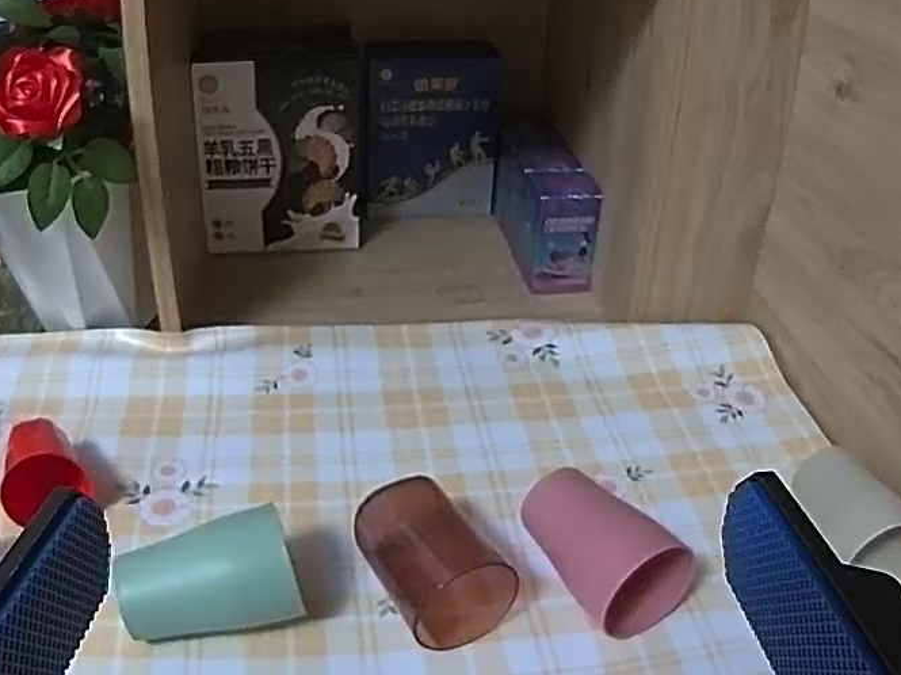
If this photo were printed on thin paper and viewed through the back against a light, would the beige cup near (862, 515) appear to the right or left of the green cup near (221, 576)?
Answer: left
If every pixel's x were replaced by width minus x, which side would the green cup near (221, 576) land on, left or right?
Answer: right
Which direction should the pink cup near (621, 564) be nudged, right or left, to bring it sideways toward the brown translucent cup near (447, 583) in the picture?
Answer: left
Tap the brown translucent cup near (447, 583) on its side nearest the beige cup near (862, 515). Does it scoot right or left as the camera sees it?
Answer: left
